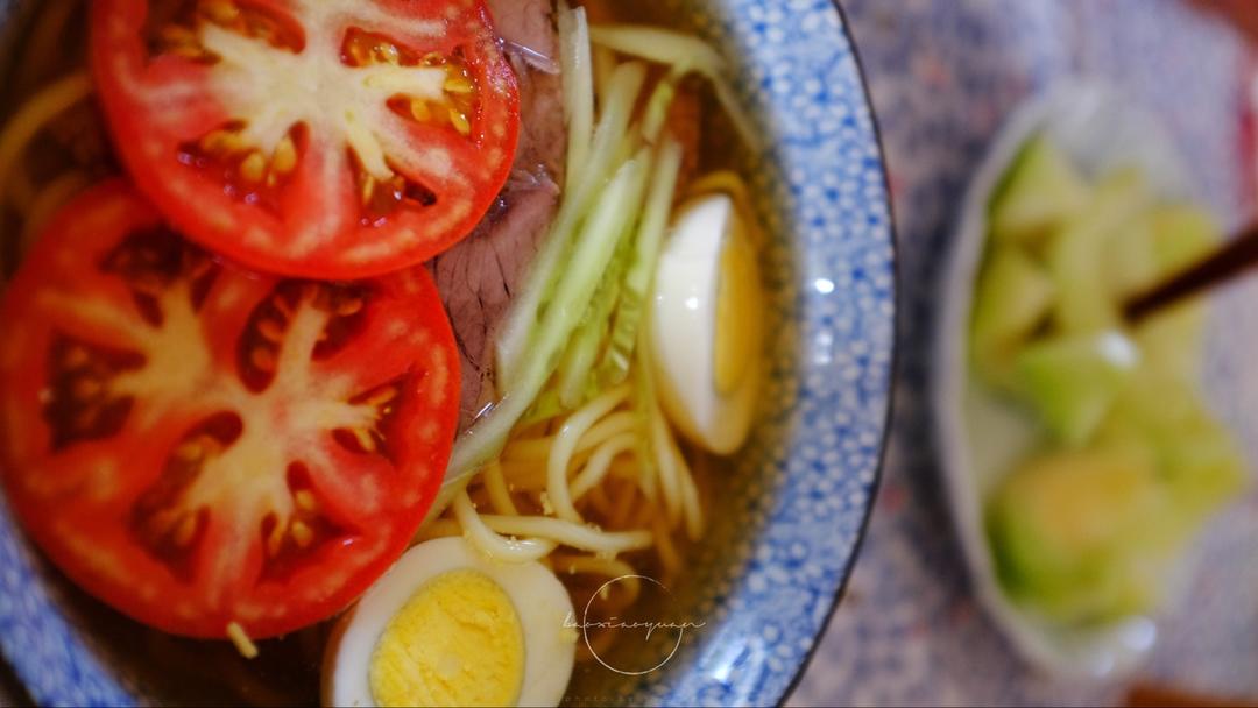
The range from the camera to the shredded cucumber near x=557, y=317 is 243mm.
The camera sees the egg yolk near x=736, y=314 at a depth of 276mm.
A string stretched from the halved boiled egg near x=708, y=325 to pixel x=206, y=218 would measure 101mm.
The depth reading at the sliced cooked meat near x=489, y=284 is 233mm.
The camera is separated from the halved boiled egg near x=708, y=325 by 267mm.
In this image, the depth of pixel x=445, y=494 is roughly 227mm.
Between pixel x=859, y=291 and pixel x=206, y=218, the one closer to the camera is pixel x=206, y=218.
